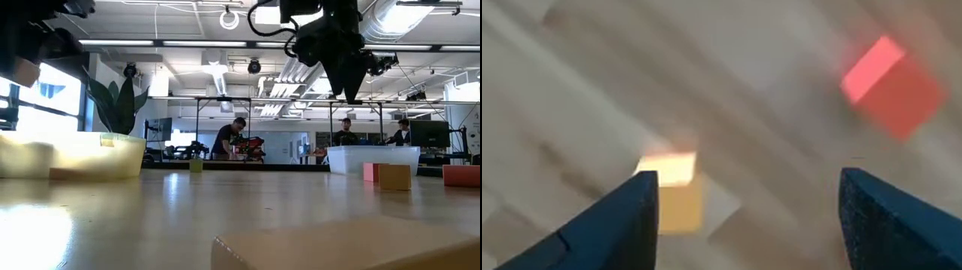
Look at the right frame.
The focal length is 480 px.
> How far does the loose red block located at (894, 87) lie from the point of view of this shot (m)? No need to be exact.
0.21 metres
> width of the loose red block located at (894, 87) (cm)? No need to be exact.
3 centimetres
